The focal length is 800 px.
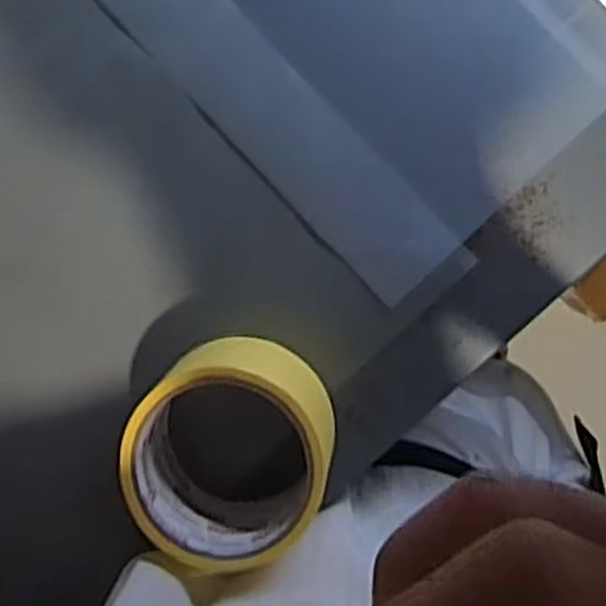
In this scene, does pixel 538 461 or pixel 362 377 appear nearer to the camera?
pixel 362 377

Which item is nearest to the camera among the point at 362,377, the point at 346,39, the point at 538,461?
the point at 346,39

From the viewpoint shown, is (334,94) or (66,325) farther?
(66,325)

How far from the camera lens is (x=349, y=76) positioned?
37.2cm

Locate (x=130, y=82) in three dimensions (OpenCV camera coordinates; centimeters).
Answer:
(-8.6, -11.0, 38.6)

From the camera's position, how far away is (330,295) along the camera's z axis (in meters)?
0.395

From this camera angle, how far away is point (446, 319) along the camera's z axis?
1.299 feet

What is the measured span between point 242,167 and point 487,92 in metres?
0.124

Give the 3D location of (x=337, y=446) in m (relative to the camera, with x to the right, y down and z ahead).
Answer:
(0.017, 0.068, 0.415)

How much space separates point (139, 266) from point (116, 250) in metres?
0.014

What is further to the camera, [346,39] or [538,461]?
[538,461]

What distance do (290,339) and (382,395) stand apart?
54mm

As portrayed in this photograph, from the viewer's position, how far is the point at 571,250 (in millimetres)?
378

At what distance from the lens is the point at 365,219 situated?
1.259ft

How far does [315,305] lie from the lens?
0.398 m

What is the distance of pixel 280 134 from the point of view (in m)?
0.381

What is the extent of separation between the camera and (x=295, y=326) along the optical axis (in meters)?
0.401

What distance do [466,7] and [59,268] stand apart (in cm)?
23.9

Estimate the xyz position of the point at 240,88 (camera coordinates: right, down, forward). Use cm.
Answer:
(-3.0, -10.5, 37.9)

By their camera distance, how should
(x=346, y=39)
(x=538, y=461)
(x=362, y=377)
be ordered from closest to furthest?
(x=346, y=39)
(x=362, y=377)
(x=538, y=461)

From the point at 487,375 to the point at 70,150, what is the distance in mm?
375

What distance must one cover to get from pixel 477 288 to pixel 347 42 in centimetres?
13.5

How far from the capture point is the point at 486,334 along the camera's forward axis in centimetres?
39.8
